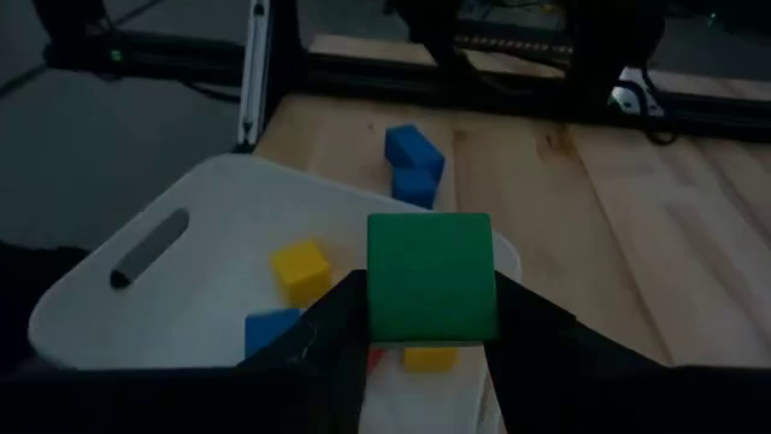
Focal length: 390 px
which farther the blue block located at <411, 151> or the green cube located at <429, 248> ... the blue block
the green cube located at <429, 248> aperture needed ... 2.7 cm
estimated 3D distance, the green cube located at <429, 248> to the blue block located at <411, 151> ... 27.5 cm
